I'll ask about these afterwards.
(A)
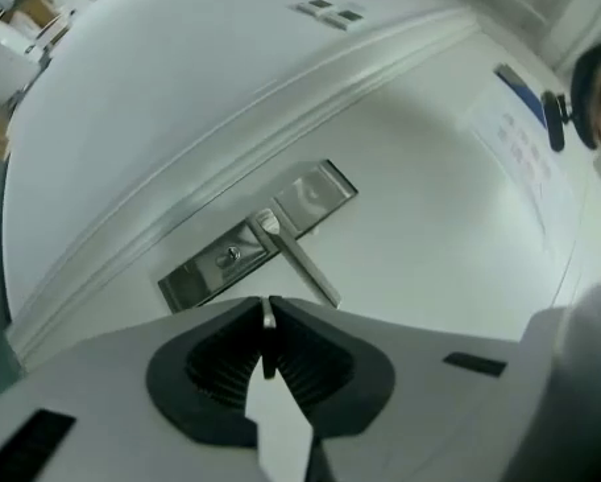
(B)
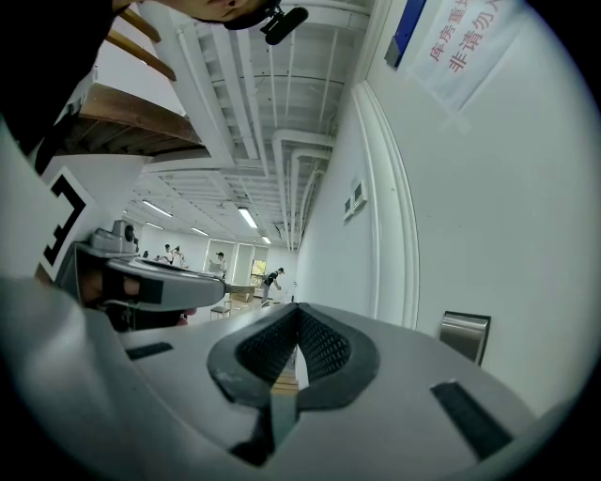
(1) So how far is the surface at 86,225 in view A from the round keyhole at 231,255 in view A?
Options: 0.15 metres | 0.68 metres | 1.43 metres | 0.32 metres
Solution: 0.32 metres
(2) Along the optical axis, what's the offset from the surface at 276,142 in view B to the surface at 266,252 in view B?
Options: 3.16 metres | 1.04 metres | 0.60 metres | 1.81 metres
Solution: 3.16 metres
